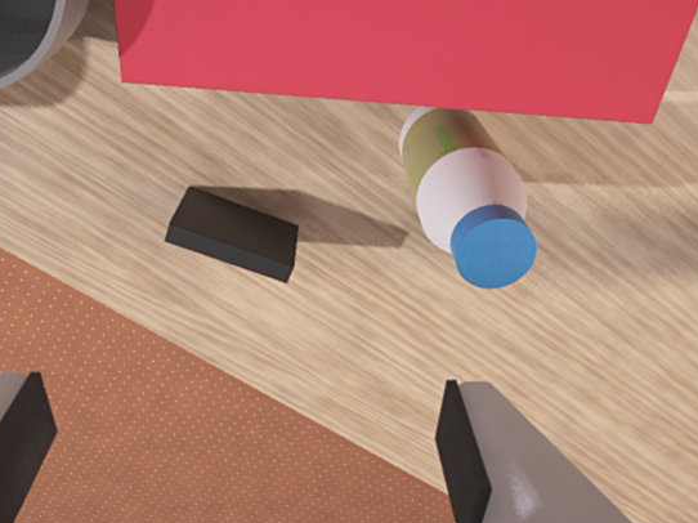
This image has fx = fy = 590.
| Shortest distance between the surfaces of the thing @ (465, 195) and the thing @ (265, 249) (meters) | 0.075 |
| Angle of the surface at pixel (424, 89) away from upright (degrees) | 90 |
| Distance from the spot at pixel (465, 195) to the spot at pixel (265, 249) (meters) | 0.128 |
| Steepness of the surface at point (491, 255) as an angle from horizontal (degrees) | 0 |
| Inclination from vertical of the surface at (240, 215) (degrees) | 0 |
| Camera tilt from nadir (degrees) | 29 |
